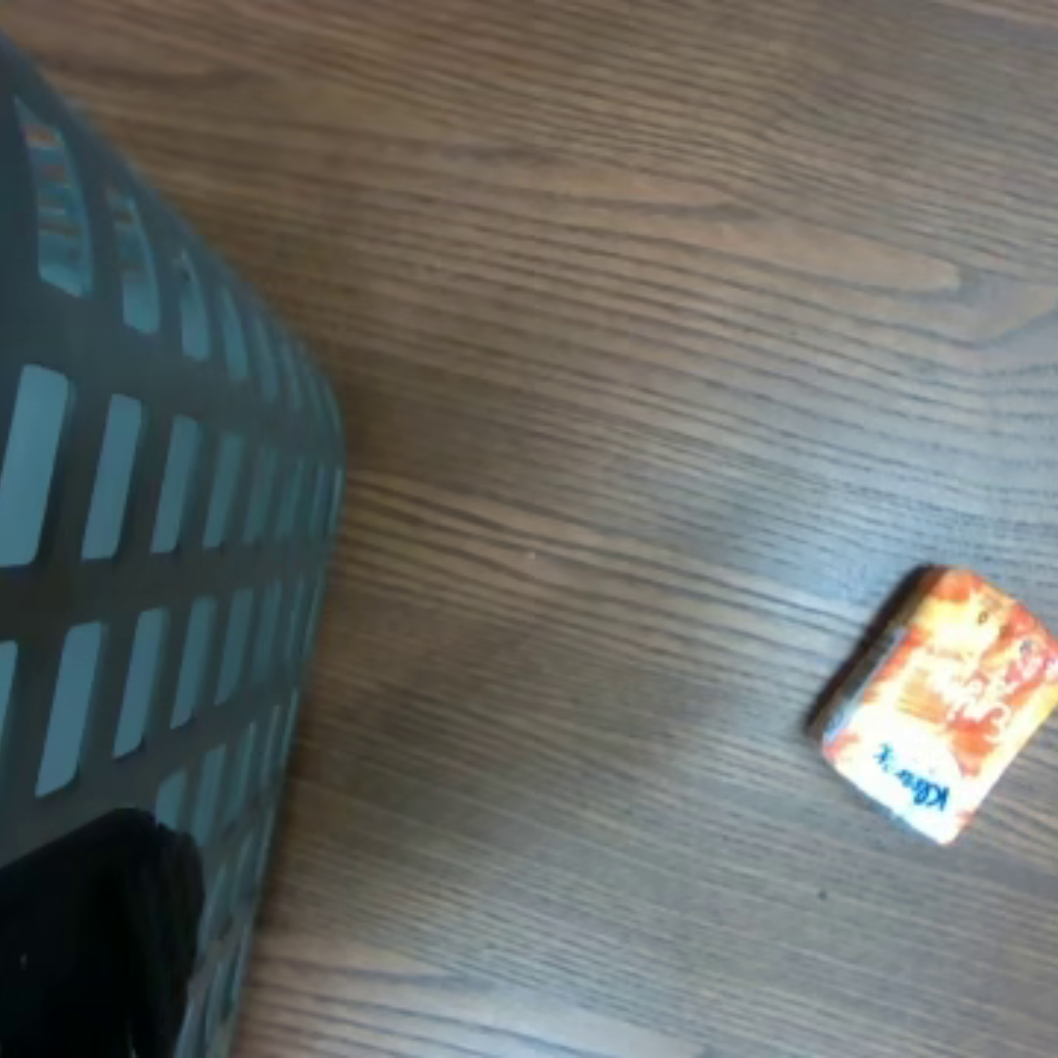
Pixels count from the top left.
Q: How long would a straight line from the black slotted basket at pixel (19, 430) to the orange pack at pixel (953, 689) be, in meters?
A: Around 0.26 m
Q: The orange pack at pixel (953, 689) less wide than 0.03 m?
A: No
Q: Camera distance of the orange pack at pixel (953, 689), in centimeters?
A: Around 30 cm
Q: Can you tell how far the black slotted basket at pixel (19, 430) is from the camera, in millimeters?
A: Around 120 mm
